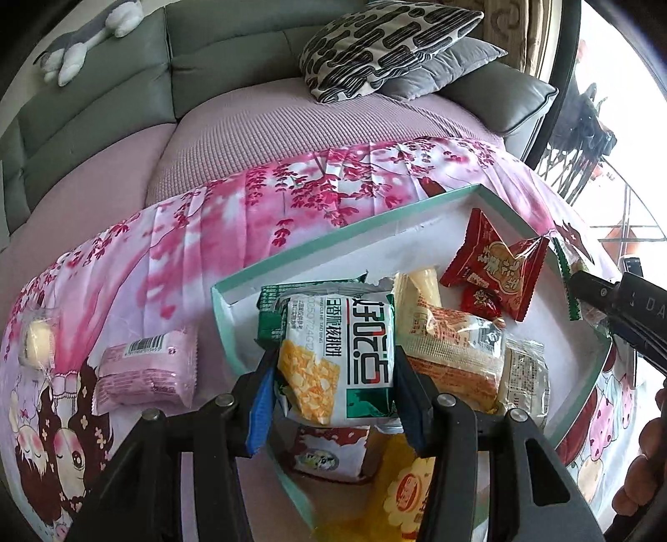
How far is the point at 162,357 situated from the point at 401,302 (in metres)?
0.160

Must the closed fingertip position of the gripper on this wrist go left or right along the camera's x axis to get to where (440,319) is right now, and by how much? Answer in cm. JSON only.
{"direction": "right", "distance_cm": 6.2}

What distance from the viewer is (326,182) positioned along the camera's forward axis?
27.4 centimetres

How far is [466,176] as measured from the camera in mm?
298

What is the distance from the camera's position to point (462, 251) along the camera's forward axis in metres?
0.187

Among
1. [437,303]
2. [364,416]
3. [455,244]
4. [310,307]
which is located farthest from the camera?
[455,244]

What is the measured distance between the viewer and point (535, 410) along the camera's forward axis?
0.119 m

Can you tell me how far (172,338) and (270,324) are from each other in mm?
76

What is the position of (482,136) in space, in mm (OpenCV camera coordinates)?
(335, -337, 429)

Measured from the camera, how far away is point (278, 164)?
30.4 cm

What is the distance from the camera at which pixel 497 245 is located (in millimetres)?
162

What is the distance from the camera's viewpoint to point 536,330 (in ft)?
0.571

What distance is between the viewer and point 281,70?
58.6 centimetres

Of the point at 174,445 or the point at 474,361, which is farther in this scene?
the point at 474,361

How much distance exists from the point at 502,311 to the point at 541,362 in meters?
0.058

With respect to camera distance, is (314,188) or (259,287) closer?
(259,287)

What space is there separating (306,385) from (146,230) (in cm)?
28.8

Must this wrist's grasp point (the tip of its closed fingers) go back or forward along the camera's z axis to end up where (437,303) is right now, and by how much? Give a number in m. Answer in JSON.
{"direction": "forward", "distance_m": 0.020}

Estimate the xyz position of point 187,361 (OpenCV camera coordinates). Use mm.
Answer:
(-101, 52, 152)

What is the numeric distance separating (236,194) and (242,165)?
0.089m

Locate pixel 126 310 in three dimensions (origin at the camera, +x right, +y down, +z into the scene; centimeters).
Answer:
(-20.3, 2.3, 19.2)

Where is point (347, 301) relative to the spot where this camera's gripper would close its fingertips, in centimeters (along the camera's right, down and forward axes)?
(0.7, -2.8, -1.8)

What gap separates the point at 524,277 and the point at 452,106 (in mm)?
526

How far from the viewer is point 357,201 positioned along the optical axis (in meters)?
0.256

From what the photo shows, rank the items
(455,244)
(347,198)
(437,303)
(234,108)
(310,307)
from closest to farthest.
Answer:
1. (310,307)
2. (437,303)
3. (455,244)
4. (347,198)
5. (234,108)

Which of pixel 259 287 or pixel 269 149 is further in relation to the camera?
pixel 269 149

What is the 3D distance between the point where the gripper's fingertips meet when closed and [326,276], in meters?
0.088
